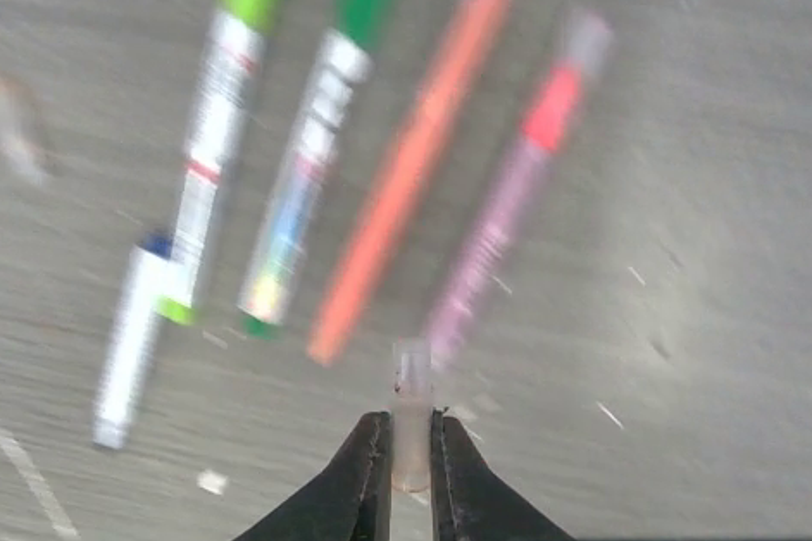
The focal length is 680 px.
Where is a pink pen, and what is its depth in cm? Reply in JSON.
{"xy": [585, 38], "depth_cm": 20.5}
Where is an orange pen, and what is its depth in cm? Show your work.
Pixel: (416, 150)
Edge pixels: (395, 143), (435, 163)
Size in the image = √((435 - 395)² + (163 - 143)²) = 45 px
True size ≈ 1.5 cm
Depth = focal length · true size / size in the image = 680 · 1.5 / 45 = 22.7 cm
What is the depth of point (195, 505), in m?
0.26
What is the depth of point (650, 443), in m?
0.24
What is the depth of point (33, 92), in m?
0.23
